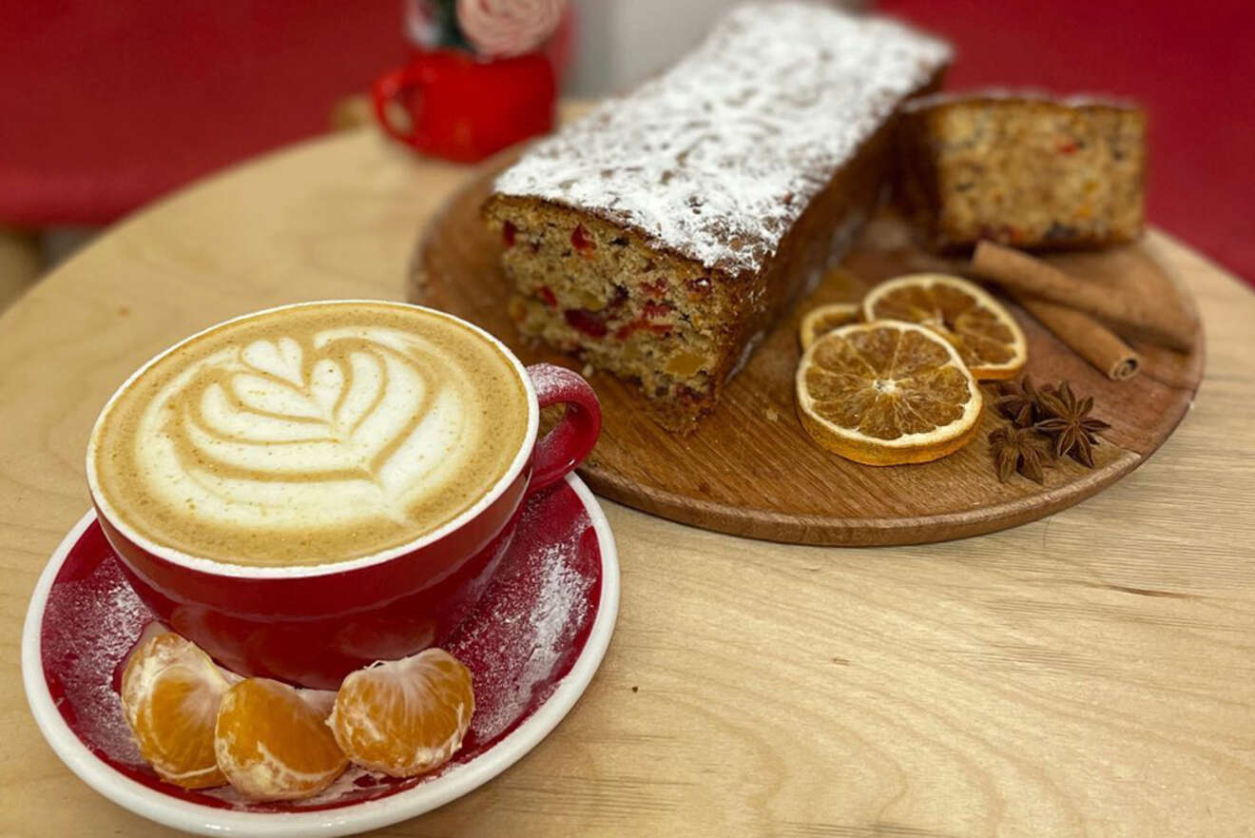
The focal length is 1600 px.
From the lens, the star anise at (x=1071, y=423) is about 51cm away.
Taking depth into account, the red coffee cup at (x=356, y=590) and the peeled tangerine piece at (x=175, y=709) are 5cm apart.
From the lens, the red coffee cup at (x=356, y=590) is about 39cm away.
